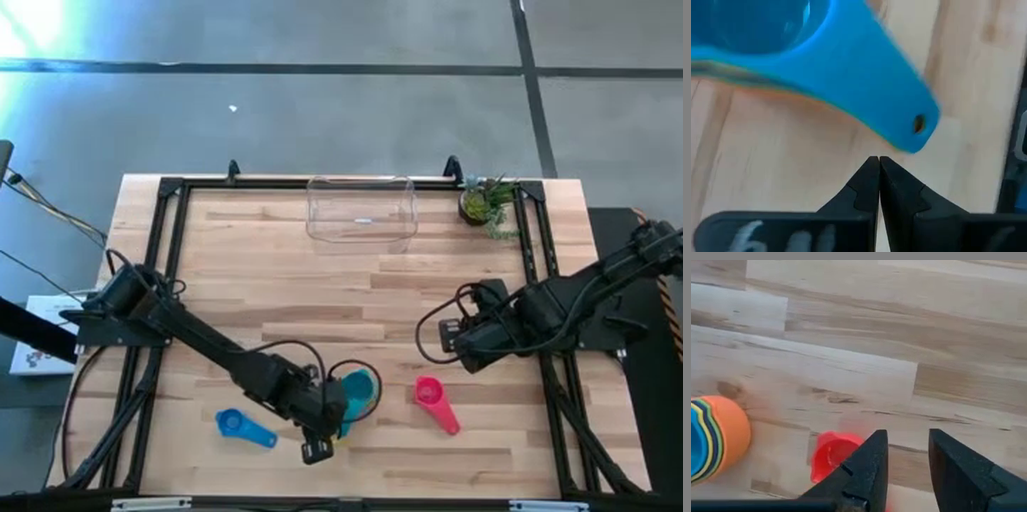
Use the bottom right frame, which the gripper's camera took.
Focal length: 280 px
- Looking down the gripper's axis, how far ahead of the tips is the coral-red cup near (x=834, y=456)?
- Approximately 16 centimetres
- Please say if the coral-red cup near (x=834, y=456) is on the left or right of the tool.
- Left
